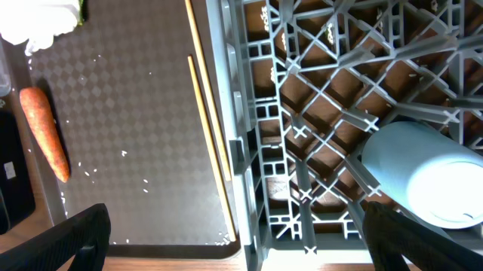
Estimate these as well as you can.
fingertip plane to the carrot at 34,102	0.23 m.
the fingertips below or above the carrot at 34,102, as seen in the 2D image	Below.
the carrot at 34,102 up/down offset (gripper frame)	0.02 m down.
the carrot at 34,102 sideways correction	0.27 m left.
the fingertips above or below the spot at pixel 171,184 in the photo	Below.
